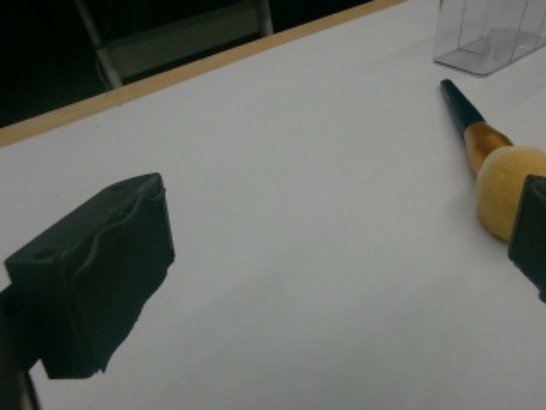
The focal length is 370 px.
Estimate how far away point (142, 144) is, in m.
0.305
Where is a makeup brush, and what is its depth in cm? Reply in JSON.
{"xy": [502, 163], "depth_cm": 18.6}
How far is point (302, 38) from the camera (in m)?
0.457
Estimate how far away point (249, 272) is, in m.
0.199
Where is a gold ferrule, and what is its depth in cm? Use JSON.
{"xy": [485, 140], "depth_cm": 22.4}
